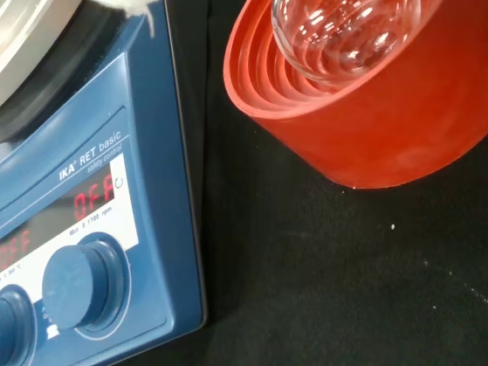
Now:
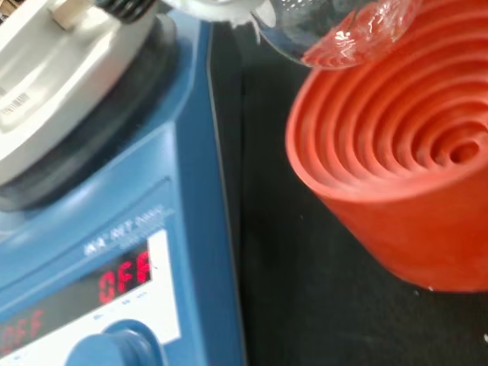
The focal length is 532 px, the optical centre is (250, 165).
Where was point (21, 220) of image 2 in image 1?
[7, 151]
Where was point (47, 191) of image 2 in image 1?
[25, 124]
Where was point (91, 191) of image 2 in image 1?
[58, 123]
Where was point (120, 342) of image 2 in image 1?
[87, 251]
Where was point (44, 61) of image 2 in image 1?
[6, 1]
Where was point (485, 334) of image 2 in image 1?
[392, 223]
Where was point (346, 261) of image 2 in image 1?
[289, 170]
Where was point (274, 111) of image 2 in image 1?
hidden
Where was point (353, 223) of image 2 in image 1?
[278, 135]
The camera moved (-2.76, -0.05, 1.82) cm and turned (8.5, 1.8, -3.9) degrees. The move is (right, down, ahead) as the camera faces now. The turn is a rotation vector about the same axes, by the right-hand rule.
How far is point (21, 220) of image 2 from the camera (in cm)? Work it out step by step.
Match in image 1: (7, 151)
Lens distortion: small
Without the rotation = (7, 151) rotated by (-8.5, -1.8, 3.9) degrees = (-16, 213)
Disparity in x = -16 − 21 = -37 px
Pixels from centre = -16 − 250 = -266 px
Depth = (focal length × move right − pixels from centre × move ahead) ÷ disparity = (532 × (-2.76) − (-266) × 1.82) ÷ (-37) = (-1468.32 − (-484.12)) ÷ (-37) = -984.2 ÷ (-37) = 26.6 cm
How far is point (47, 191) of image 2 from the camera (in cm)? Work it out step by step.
Match in image 1: (25, 124)
Lens distortion: small
Without the rotation = (25, 124) rotated by (-8.5, -1.8, 3.9) degrees = (6, 187)
Disparity in x = 6 − 47 = -41 px
Pixels from centre = 6 − 250 = -244 px
Depth = (focal length × move right − pixels from centre × move ahead) ÷ disparity = (532 × (-2.76) − (-244) × 1.82) ÷ (-41) = (-1468.32 − (-444.08)) ÷ (-41) = -1024.24 ÷ (-41) = 25.0 cm
